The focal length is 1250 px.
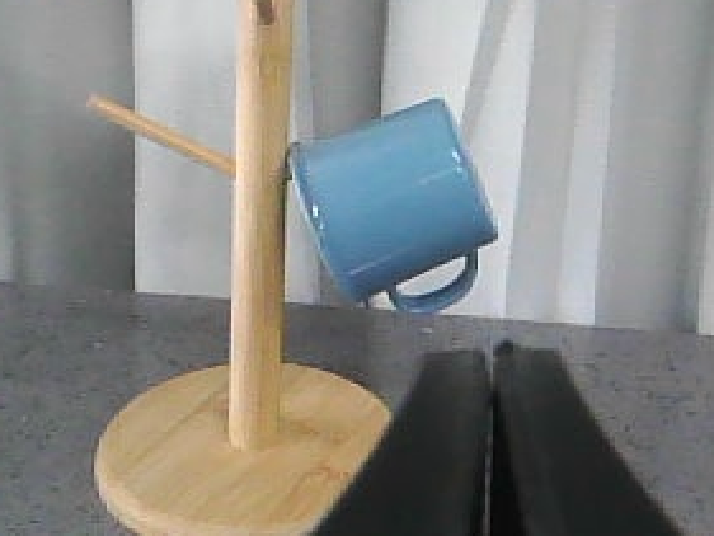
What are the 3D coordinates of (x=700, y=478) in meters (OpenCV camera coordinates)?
(0.157, 0.096, 0.573)

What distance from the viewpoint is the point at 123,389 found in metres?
0.628

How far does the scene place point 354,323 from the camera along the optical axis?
2.284ft

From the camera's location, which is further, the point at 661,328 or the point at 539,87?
the point at 661,328

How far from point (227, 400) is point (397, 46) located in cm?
19.9

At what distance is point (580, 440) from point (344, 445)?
0.483m

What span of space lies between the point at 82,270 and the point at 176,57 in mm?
157

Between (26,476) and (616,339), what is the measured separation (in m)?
0.310

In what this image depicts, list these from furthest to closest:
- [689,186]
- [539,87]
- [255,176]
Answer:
[689,186] > [539,87] > [255,176]

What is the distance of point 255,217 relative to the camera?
52.4cm

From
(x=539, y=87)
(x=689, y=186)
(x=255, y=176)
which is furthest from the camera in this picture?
(x=689, y=186)

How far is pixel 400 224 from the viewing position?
497mm

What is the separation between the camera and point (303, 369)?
626 mm

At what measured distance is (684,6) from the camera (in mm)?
633

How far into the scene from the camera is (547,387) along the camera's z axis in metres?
0.104

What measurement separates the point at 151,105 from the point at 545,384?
0.600 metres

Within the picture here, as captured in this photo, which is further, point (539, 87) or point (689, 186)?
point (689, 186)

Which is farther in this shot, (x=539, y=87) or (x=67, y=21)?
(x=67, y=21)

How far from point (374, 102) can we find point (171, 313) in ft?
0.519

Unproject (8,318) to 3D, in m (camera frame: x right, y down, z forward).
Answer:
(-0.181, 0.025, 0.688)

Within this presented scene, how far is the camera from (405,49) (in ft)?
2.113

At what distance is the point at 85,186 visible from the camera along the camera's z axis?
28.95 inches

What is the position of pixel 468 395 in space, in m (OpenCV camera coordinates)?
(0.009, 0.010, 0.102)
